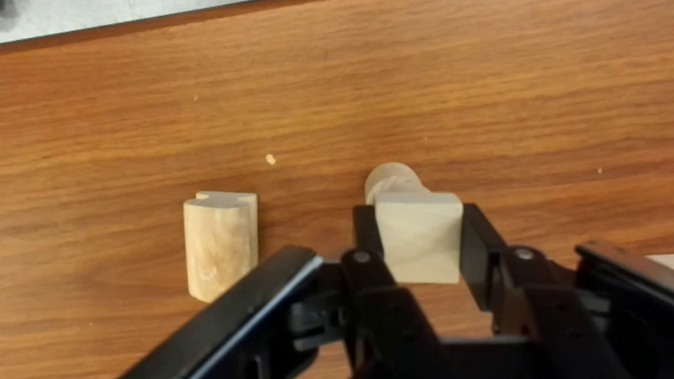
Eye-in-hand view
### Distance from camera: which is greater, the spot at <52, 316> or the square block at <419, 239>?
the spot at <52, 316>

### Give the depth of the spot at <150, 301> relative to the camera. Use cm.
26.2 cm

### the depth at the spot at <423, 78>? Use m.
0.227 m

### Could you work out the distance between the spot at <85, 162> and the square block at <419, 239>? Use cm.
18.3 cm

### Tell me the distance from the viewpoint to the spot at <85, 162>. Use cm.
24.5 cm

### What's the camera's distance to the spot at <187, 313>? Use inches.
10.4 in

